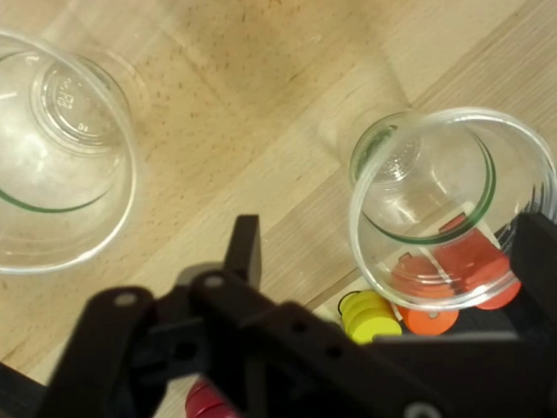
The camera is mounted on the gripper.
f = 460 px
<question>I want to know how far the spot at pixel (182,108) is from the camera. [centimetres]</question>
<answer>roughly 27.7 cm</answer>
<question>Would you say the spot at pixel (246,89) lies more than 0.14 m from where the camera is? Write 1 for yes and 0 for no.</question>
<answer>1</answer>
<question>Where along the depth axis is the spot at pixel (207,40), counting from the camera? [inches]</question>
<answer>roughly 10.3 in</answer>
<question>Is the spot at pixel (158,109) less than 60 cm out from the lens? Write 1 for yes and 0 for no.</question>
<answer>1</answer>
